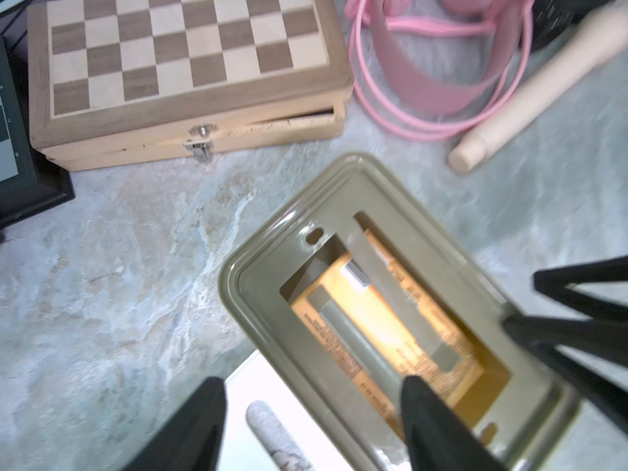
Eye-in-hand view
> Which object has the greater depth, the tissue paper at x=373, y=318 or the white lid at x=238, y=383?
The white lid
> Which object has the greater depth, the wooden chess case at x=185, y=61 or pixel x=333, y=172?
The wooden chess case at x=185, y=61
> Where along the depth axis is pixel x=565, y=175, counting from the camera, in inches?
10.8 in
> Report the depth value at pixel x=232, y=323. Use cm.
24.4 cm
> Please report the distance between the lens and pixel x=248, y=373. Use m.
0.234 m
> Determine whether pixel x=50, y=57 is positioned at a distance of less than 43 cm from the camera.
Yep
